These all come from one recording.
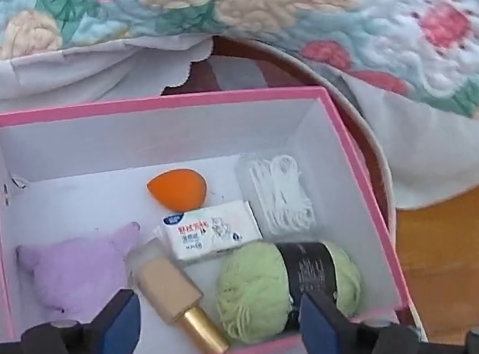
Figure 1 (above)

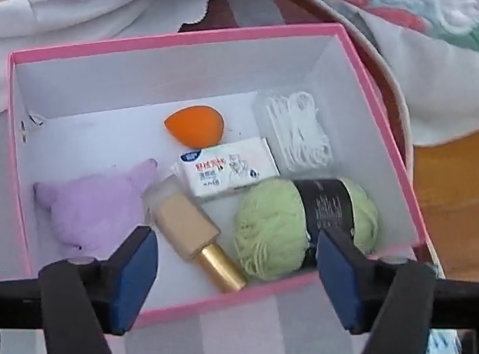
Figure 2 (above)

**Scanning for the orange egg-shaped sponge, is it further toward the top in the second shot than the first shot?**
yes

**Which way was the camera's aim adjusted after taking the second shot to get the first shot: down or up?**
up

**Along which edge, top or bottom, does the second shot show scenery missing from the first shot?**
bottom

